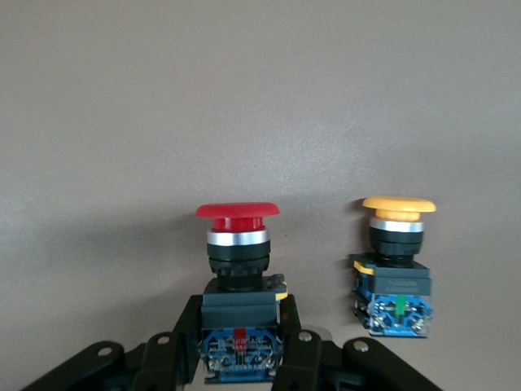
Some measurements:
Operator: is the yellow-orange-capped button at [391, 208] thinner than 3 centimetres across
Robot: yes
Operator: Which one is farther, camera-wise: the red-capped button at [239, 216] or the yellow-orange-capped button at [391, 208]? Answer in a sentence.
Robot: The yellow-orange-capped button is the more distant one.
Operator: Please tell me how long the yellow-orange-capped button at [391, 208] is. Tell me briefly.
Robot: Looks like 3.1 centimetres.
